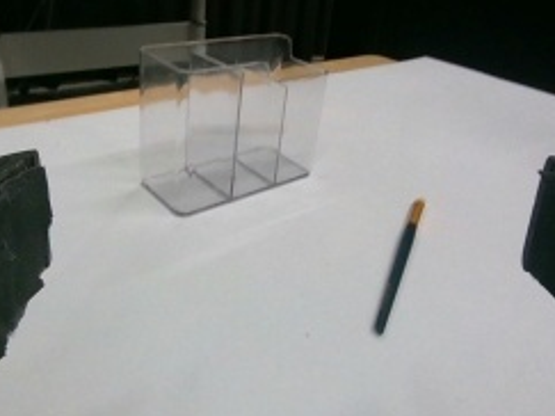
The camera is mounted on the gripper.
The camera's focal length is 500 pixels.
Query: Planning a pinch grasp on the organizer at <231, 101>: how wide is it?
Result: 13.3 cm
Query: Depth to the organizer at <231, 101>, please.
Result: 32.2 cm
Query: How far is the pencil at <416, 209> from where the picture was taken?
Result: 36.0 cm
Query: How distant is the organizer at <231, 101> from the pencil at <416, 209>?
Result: 15.7 cm
